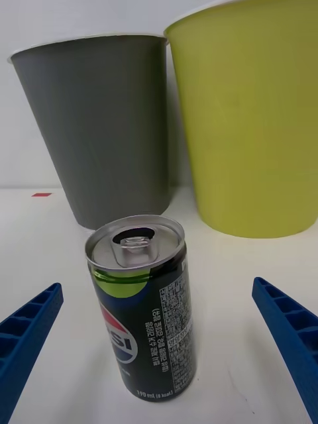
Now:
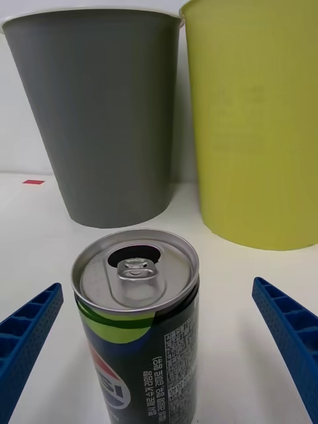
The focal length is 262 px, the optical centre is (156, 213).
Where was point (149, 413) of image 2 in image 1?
[154, 363]
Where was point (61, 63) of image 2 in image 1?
[63, 85]
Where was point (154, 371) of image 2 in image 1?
[154, 322]
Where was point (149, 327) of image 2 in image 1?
[146, 282]
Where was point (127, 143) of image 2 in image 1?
[126, 151]
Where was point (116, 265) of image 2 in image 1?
[119, 242]
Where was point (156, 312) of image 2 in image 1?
[151, 269]
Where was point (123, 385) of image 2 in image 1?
[131, 337]
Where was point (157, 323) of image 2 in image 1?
[152, 279]
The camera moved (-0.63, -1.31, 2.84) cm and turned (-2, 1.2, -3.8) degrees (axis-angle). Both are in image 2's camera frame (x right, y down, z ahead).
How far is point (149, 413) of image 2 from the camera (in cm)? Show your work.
Match in image 1: (154, 363)
Lens distortion: too large to triangulate
Depth ~ 11.4 cm
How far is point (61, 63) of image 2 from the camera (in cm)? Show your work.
Match in image 1: (63, 85)
Lens distortion: small
Corrected for the turn = (63, 85) rotated by (2, -1.2, 3.8) degrees = (64, 66)
Disparity in x = 64 - 61 = 3 px, too small to triangulate
Depth ~ 23.8 cm
